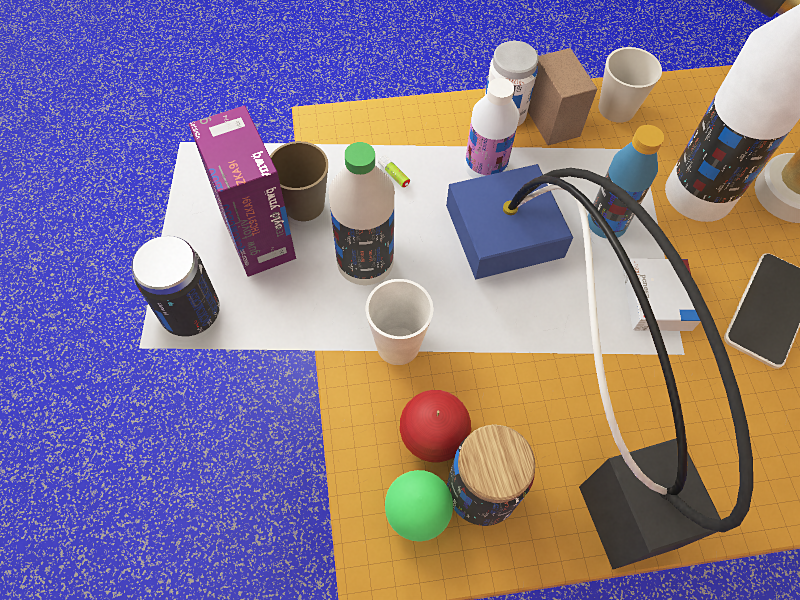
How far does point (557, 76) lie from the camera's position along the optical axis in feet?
2.88

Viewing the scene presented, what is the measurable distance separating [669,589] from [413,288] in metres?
0.97

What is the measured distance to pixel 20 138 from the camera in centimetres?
183.3

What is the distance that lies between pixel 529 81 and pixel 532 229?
0.20 metres

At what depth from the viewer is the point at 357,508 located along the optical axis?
710 mm

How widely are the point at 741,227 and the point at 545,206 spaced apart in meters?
0.26

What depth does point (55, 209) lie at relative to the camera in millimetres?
1729

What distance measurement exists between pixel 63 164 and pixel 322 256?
1.25 metres

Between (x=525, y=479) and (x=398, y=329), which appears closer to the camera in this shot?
(x=525, y=479)

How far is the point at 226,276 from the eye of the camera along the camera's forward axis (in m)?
0.83

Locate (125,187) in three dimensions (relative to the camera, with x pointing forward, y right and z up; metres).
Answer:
(1.764, -0.695, 0.285)

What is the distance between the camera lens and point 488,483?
612mm

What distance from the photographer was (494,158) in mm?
866

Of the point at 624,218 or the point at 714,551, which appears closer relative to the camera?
the point at 714,551

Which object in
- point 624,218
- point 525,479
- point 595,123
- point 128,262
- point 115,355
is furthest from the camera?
point 128,262

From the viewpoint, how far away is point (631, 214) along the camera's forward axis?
82.8cm

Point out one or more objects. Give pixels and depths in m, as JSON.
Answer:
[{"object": "battery", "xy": [394, 171], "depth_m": 0.897}, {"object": "phone", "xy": [768, 312], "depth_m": 0.816}]

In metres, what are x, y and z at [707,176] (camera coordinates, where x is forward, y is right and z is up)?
(0.821, 0.362, 0.146)
